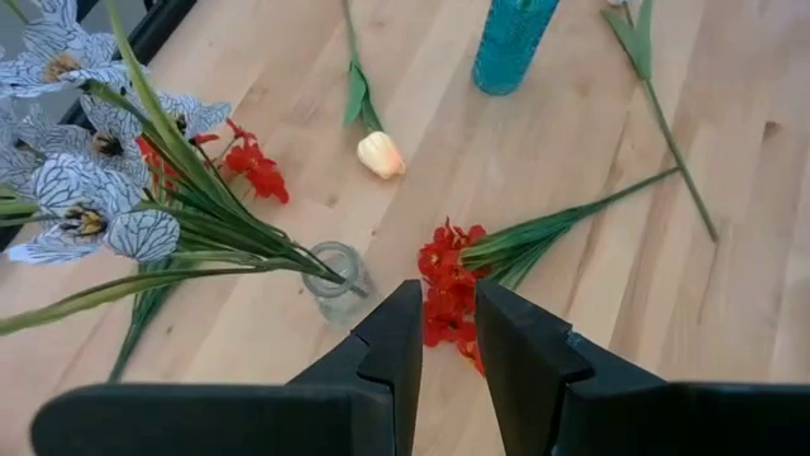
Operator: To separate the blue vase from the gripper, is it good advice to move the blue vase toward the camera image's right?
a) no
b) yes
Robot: b
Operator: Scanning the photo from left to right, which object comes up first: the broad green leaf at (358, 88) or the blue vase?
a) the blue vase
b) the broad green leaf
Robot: b
